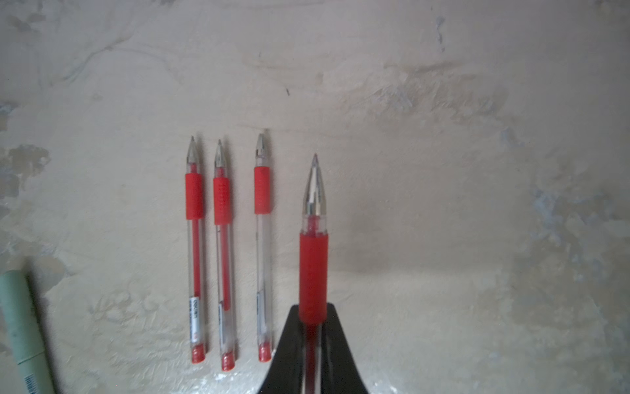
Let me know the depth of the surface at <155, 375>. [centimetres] approx. 14.9 cm
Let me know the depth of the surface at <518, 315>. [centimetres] approx. 13.2 cm
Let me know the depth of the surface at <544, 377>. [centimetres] approx. 12.8 cm
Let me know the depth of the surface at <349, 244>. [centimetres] approx. 14.5 cm
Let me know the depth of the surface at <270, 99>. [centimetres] approx. 16.2 cm
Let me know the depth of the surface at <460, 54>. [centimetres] approx. 15.2 cm
